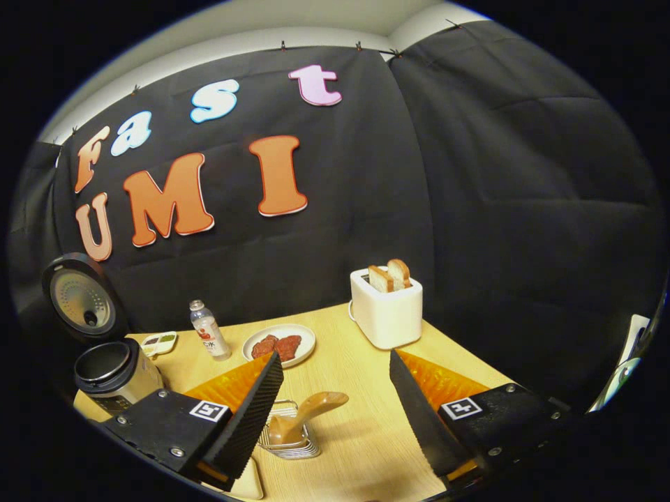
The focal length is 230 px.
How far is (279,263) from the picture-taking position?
73.1 cm

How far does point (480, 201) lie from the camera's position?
1.966ft

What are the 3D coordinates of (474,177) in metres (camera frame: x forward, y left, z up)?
(0.596, -0.460, 0.281)

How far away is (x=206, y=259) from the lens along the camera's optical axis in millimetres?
665

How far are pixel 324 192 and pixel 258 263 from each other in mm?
348

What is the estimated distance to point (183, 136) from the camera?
0.55 meters

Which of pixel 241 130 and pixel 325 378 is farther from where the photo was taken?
pixel 241 130

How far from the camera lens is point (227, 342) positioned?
1.867ft

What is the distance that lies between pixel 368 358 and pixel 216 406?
0.43 m

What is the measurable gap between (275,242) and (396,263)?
411mm

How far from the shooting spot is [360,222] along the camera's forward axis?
2.521ft

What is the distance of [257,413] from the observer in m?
0.08

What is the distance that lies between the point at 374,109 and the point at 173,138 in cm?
76.1

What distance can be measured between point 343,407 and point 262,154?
31.27 inches

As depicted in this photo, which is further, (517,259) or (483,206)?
(483,206)

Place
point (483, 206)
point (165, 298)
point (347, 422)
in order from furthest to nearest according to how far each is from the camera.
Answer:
1. point (165, 298)
2. point (483, 206)
3. point (347, 422)

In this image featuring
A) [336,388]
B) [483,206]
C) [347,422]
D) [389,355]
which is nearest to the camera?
[347,422]

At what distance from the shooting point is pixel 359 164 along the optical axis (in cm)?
72.3

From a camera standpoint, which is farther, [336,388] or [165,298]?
[165,298]

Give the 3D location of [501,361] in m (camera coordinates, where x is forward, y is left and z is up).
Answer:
(0.545, -0.614, -0.457)

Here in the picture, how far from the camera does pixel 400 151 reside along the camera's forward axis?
747 millimetres

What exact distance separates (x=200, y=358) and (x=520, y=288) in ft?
3.22

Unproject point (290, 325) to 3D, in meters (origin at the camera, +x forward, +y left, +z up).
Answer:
(0.598, 0.128, -0.241)
